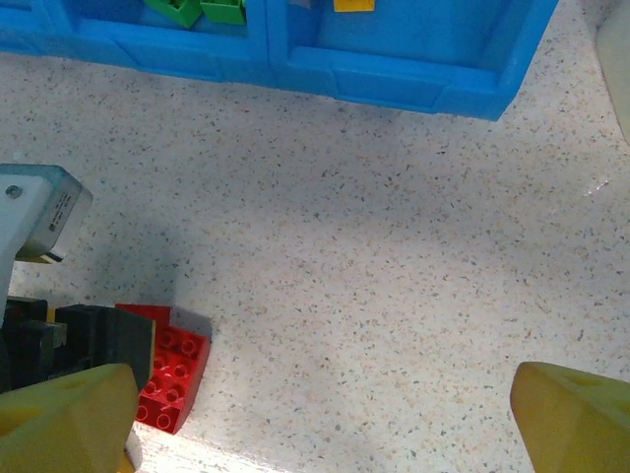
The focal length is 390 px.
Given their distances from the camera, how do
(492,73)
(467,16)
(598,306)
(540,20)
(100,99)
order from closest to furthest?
(540,20), (492,73), (598,306), (467,16), (100,99)

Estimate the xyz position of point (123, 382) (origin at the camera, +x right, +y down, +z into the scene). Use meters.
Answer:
(-0.045, 0.033, 0.089)

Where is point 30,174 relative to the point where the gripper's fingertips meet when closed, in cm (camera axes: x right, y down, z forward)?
(-12.7, -6.3, 7.3)

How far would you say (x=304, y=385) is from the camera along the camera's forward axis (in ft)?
0.849

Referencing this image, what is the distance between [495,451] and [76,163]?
0.369 m

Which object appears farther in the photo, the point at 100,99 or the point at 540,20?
the point at 100,99

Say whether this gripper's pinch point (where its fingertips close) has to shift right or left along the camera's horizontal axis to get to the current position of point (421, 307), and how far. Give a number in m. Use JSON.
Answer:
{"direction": "right", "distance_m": 0.070}

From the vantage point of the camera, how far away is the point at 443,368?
0.827 feet

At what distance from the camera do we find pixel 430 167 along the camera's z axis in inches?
10.94

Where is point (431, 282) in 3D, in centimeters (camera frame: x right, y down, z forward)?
(7.9, 2.9, 26.3)

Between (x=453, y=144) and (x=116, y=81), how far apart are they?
0.275 m

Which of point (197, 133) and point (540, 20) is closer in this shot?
point (540, 20)

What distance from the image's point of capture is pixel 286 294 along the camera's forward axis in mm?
271

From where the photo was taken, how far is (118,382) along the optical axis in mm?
87

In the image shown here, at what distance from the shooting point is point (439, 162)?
0.912ft

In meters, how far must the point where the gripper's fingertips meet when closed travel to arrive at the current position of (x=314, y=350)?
0.174

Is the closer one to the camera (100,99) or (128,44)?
(128,44)

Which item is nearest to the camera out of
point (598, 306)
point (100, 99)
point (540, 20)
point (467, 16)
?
point (540, 20)

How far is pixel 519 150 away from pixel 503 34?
8.0 cm

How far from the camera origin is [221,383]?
264 millimetres

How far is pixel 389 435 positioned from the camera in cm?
24.8

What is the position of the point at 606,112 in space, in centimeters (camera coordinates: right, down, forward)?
(20.8, -9.1, 27.3)

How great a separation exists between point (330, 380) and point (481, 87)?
20.7 centimetres

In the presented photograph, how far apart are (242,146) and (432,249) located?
16.0 cm

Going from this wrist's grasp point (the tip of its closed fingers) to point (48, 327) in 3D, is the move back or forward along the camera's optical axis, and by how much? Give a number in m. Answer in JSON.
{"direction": "forward", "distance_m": 0.064}

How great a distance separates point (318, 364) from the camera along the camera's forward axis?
26.0 centimetres

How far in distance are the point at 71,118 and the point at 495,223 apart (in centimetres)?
34.2
